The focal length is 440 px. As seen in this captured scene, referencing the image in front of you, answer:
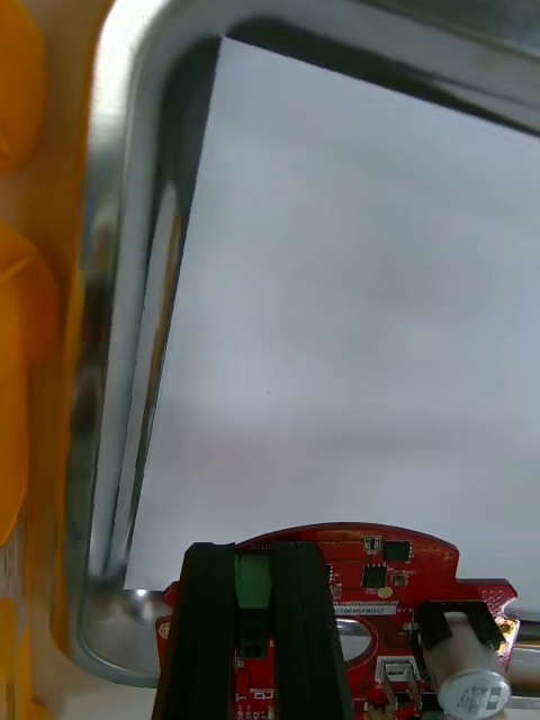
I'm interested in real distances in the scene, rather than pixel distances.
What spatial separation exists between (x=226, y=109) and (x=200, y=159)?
15mm

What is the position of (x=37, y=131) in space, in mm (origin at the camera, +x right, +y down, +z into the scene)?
(-61, -60, 120)

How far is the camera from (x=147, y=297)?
0.434ft

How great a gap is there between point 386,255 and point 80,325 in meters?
0.094

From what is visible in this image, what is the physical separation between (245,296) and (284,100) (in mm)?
57

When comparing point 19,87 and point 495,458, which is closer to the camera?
point 19,87

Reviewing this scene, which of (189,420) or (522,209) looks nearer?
(522,209)

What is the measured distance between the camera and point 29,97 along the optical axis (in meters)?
0.114

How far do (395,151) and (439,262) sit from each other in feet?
0.126

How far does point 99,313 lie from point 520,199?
13.1cm

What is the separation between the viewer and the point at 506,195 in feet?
0.443

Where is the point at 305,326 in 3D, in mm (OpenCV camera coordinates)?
(16, -8, 149)

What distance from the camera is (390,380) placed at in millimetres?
161

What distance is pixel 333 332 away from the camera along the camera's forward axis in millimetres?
151

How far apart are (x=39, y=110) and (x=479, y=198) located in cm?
13.0

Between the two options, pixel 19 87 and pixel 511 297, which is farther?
pixel 511 297

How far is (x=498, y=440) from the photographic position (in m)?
0.177

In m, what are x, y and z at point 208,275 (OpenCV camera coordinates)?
(-0.016, -0.023, 0.139)

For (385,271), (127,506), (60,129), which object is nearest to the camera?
(60,129)

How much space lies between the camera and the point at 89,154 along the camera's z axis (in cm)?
10.0

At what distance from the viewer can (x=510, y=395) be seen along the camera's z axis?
0.168m

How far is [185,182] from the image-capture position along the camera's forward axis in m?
0.125

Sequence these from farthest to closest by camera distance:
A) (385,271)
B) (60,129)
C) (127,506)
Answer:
(127,506), (385,271), (60,129)
